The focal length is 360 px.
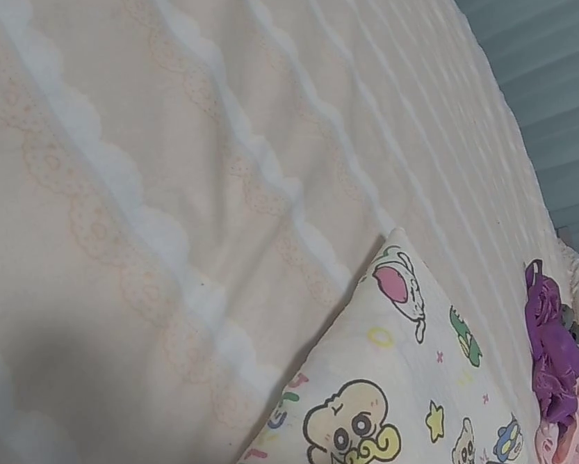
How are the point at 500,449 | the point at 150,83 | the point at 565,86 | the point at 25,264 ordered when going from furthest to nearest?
the point at 565,86 > the point at 500,449 > the point at 150,83 > the point at 25,264

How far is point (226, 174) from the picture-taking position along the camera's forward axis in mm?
162

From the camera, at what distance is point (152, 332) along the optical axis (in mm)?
116

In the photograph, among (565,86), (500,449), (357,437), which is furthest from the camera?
(565,86)

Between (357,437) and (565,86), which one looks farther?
(565,86)

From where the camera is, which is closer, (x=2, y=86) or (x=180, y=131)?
(x=2, y=86)

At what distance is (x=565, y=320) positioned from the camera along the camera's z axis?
658 millimetres

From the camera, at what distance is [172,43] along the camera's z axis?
161 millimetres

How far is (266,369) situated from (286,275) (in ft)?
0.15

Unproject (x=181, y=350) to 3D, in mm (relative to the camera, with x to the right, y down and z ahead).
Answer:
(-39, 41, 121)

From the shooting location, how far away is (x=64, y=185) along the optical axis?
0.11 meters

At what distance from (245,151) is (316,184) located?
49 mm

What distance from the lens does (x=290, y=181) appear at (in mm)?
190

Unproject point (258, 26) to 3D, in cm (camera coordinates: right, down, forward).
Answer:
(-1.9, -12.7, 21.2)

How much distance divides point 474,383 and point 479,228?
10.11 inches

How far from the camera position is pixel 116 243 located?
0.12 metres

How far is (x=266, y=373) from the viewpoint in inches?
5.59

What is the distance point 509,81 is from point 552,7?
322 mm

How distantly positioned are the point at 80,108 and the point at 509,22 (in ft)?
4.94

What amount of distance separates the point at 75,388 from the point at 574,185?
1.73 metres

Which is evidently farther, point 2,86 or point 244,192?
point 244,192

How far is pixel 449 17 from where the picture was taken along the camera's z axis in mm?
741

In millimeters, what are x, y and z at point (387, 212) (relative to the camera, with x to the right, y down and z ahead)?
(69, -15, 253)
